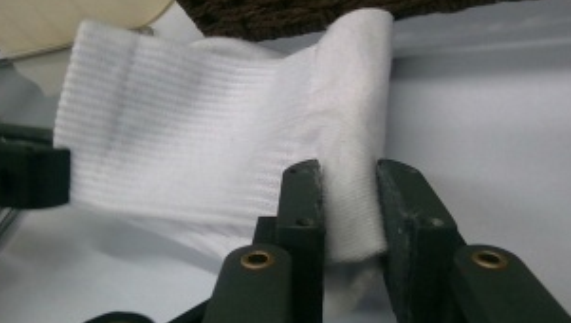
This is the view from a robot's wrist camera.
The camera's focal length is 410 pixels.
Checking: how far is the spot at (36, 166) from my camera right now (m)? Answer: Looks like 0.144 metres.
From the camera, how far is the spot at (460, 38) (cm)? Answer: Roughly 15.4 centimetres.
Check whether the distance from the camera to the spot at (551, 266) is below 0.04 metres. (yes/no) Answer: No.
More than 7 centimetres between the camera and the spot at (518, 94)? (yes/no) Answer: Yes.
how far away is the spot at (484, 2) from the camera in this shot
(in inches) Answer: Roughly 6.2 inches from the viewpoint.
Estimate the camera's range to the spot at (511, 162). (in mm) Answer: Around 113 millimetres.
